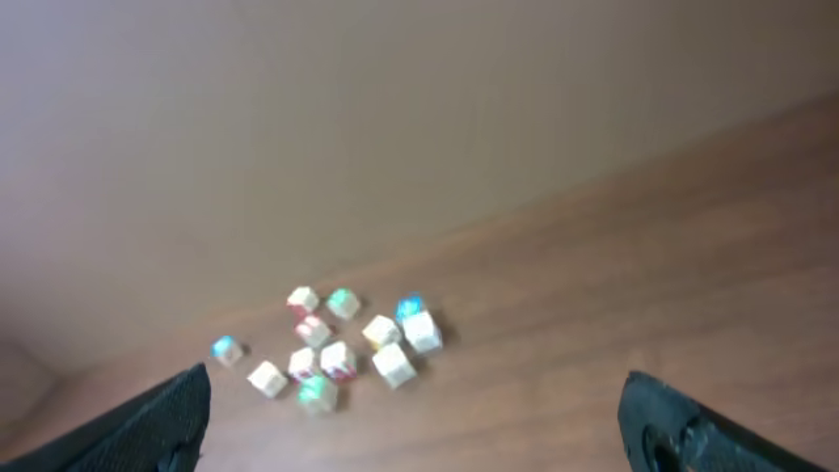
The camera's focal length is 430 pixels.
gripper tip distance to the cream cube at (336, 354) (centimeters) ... 43.6
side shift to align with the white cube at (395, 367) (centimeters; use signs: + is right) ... -2.4
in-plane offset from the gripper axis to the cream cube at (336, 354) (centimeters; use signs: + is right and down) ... [-9.7, 26.9]
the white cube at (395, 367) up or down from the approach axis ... down
